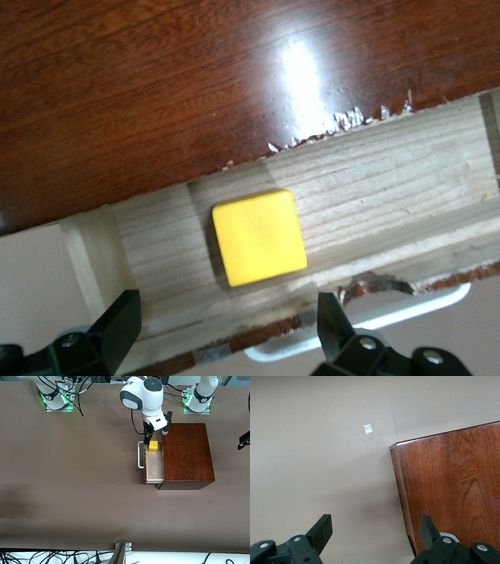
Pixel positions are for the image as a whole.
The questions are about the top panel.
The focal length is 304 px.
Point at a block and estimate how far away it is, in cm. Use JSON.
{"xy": [258, 236], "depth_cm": 18.1}
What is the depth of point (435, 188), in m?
0.233
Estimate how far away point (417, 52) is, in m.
0.141
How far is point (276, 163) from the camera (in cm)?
22.5
